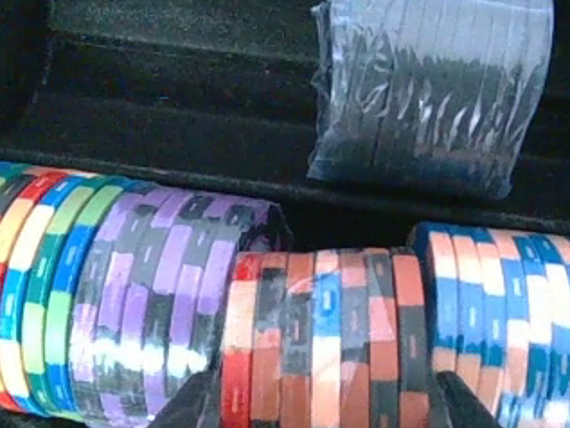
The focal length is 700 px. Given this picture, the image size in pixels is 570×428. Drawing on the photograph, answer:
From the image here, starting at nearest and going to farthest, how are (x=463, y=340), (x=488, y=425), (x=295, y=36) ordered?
(x=488, y=425) → (x=463, y=340) → (x=295, y=36)

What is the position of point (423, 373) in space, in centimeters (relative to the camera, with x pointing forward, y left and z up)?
(8.3, -1.6, -1.9)

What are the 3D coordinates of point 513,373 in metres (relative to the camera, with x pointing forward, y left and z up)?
(0.098, -0.032, -0.022)

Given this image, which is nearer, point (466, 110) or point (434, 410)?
point (434, 410)

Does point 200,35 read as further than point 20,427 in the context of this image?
Yes

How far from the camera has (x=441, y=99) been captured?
0.11 m

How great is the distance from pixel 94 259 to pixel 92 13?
0.06m

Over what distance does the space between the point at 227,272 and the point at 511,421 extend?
4.5cm

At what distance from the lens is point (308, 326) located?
0.283 ft

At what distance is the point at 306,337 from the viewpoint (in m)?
0.09

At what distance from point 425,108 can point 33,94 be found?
0.08 m

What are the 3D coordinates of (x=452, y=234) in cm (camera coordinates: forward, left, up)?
(11.1, -2.7, -0.3)

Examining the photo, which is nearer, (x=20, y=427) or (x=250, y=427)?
(x=250, y=427)

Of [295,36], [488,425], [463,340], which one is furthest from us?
[295,36]

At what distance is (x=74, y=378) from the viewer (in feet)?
0.33

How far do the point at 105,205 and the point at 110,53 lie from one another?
47 millimetres

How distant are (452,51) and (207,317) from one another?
5.4 cm

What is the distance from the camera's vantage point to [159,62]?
0.463 feet

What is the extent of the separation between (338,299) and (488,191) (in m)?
0.04

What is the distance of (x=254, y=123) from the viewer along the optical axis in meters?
0.14

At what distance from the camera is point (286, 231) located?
4.63 inches

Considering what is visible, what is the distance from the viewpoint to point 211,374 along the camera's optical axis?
85 mm

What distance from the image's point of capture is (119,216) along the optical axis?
0.345 feet
